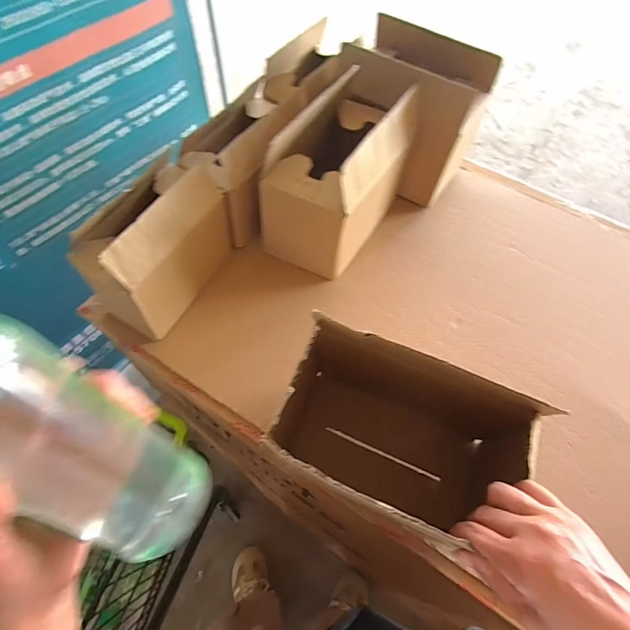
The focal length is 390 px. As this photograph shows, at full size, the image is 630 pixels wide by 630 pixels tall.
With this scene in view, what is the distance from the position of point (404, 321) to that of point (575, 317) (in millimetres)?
287

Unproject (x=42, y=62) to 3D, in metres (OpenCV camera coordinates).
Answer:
(-0.449, -0.415, 0.635)

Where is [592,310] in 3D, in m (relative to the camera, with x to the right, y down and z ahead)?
(0.466, -0.007, 0.648)

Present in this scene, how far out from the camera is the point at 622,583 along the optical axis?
23.1 centimetres

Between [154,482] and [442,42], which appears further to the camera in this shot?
[442,42]

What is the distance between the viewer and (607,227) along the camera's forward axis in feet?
2.320

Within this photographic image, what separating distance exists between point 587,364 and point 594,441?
0.116m

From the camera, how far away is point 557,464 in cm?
52.0

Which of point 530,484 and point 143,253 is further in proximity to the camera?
point 143,253

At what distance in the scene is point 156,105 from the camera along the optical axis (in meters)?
0.838

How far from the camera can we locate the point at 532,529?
0.800 ft

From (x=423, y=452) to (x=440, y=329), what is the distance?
0.197 m

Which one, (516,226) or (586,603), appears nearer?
(586,603)

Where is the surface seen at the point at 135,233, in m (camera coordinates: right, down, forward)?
(-0.210, -0.095, 0.451)

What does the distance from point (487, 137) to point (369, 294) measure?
5.952 feet

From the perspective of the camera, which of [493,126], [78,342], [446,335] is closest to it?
[446,335]

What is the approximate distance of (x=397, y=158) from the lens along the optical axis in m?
0.593

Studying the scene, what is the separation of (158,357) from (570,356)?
24.30 inches

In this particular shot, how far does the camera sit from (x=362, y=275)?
651mm

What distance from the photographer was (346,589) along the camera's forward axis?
1.024 metres

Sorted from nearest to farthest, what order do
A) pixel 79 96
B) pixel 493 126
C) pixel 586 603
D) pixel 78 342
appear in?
1. pixel 586 603
2. pixel 79 96
3. pixel 78 342
4. pixel 493 126

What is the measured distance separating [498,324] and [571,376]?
0.123m

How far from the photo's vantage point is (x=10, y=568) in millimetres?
185
